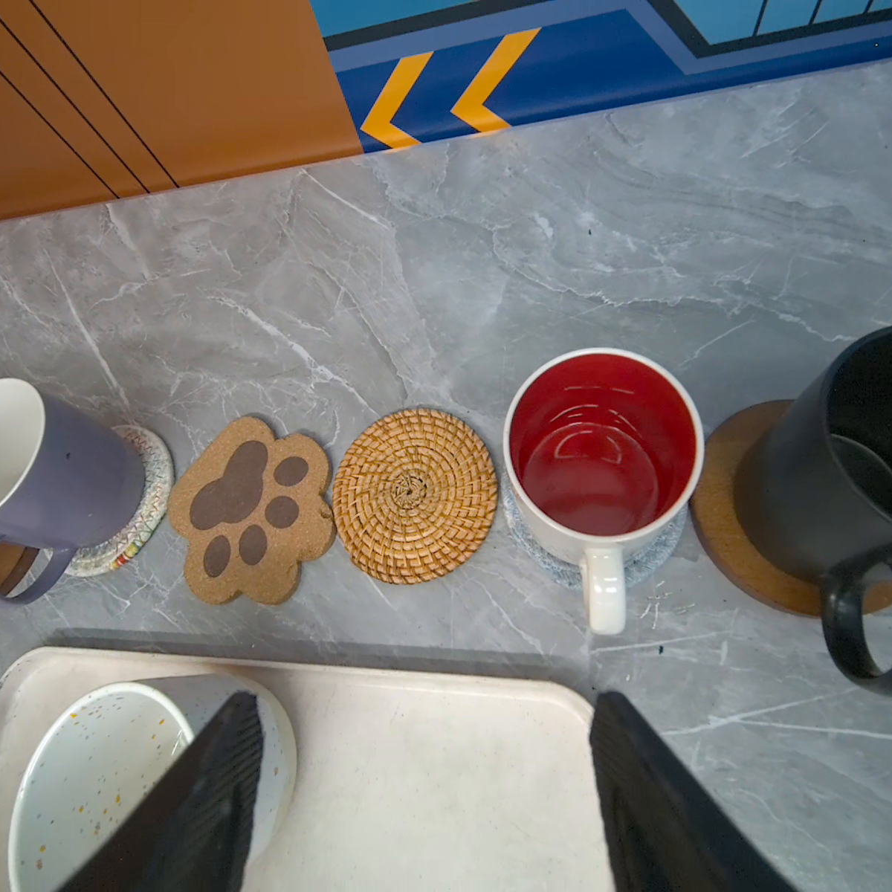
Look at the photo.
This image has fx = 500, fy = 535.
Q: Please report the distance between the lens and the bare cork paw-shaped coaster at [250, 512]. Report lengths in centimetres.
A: 33.5 centimetres.
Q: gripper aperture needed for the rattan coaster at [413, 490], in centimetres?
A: 10.6 centimetres.
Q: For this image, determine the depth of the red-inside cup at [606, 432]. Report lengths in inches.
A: 11.2 inches.
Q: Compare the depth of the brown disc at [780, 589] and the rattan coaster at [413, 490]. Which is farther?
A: The rattan coaster.
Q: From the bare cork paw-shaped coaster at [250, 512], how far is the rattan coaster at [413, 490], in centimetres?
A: 11.2 centimetres.
